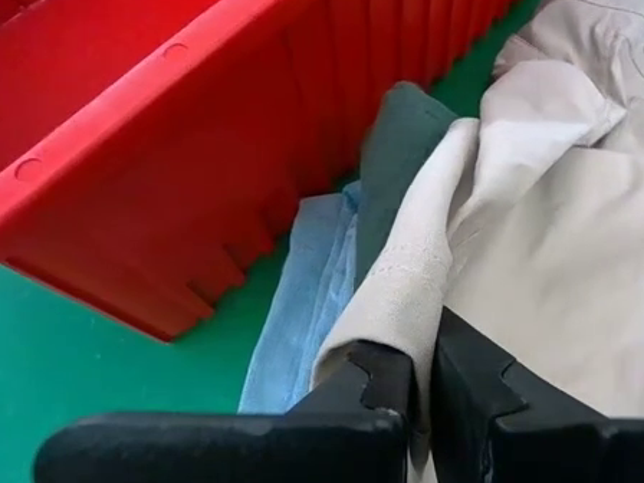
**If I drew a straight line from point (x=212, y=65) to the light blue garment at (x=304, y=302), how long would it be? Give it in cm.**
~17 cm.

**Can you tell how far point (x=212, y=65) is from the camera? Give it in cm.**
~18 cm.

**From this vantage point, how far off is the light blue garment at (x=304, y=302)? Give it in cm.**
~30 cm.

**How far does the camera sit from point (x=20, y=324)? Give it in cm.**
~37 cm.

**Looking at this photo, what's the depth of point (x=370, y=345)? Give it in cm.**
~8 cm.

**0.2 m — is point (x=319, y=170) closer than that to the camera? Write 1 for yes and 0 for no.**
0

